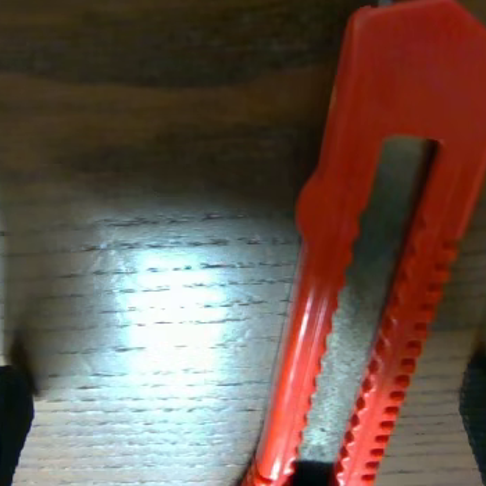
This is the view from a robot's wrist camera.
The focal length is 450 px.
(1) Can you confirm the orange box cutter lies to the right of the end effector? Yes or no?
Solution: Yes.
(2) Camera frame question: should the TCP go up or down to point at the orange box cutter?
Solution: Nudge it up.
